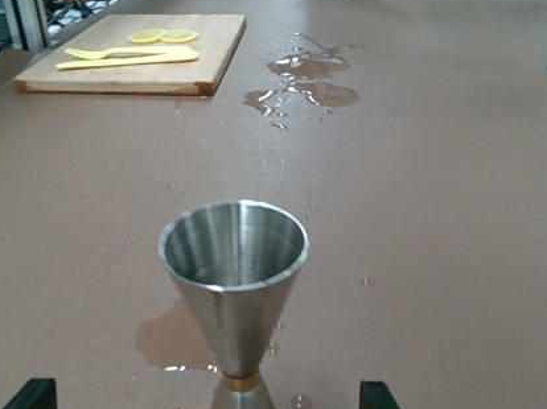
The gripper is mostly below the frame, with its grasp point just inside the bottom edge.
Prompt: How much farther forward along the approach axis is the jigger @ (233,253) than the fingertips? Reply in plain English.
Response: 23 millimetres in the pointing direction.

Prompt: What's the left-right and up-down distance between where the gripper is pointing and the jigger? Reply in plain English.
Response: 7 millimetres to the right and 40 millimetres up, roughly.

